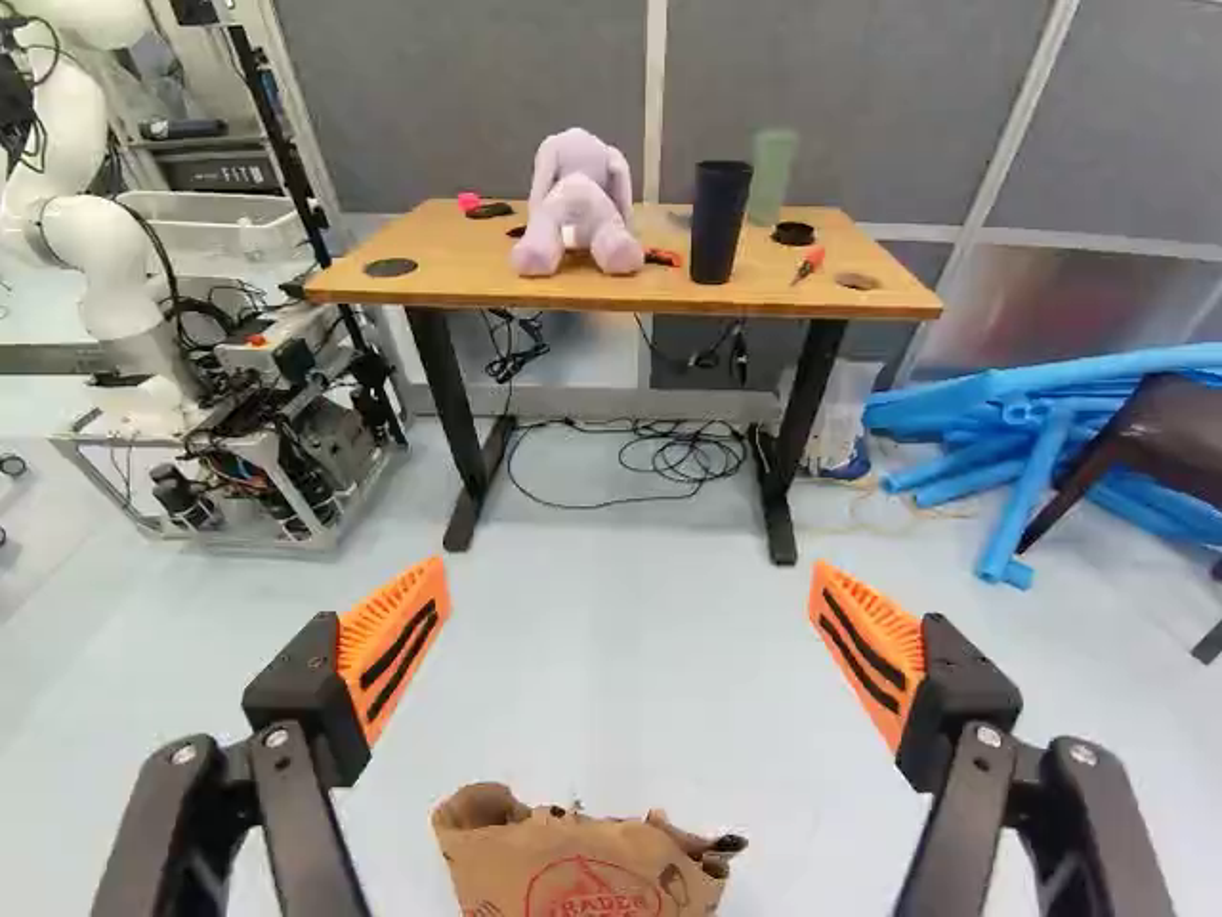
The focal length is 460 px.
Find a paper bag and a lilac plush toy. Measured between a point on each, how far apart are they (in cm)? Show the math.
Paper bag: at (548, 860), depth ~ 52.9 cm
Lilac plush toy: at (583, 176), depth ~ 73.9 cm
Difference in the image plane ~ 93.8 cm
Depth difference = 73.9 - 52.9 = 21.0 cm
Distance = sqrt(difference in the image plane**2 + depth difference**2) = sqrt(93.8**2 + 21.0**2) = 96.1 cm
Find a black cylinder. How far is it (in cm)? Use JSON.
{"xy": [722, 180], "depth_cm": 68.6}
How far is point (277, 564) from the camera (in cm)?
118.1
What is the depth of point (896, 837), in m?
0.777
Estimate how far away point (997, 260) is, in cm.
120.8
